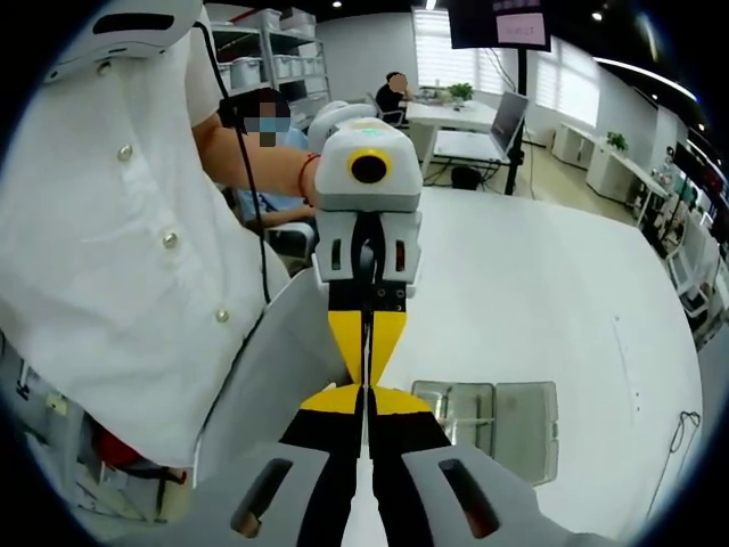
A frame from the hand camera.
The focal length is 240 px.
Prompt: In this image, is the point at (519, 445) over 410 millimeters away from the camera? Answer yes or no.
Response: No

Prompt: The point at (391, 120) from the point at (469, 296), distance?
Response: 3295 millimeters

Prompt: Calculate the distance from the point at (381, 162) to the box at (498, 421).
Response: 336 millimeters

